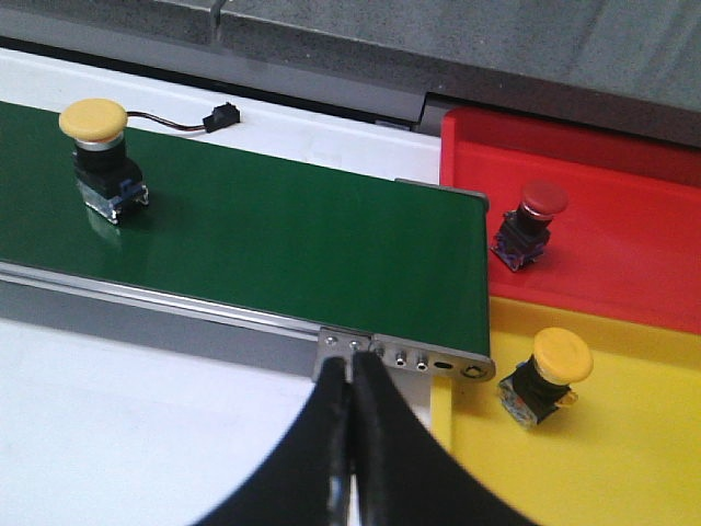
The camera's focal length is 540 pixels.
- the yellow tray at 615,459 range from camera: 15 inches
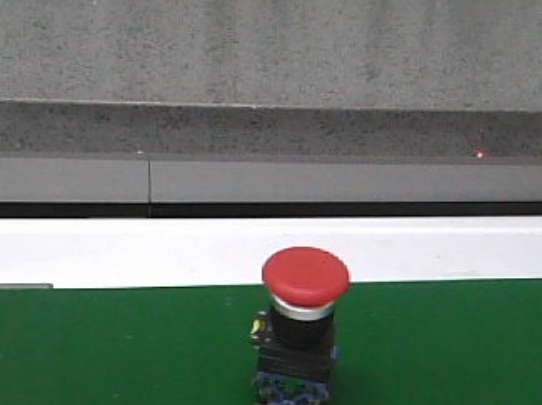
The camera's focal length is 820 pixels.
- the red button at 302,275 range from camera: 14 inches
